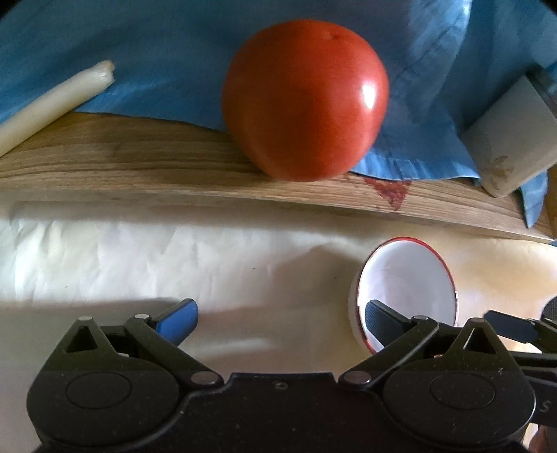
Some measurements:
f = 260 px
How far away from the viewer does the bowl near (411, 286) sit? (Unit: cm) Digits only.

17.4

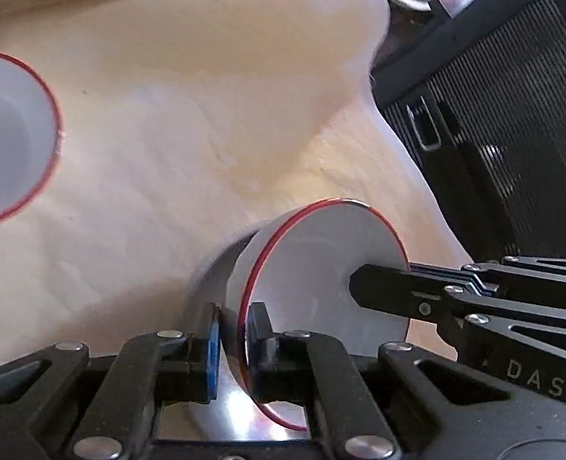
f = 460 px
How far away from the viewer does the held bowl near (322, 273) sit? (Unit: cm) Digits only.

19.0

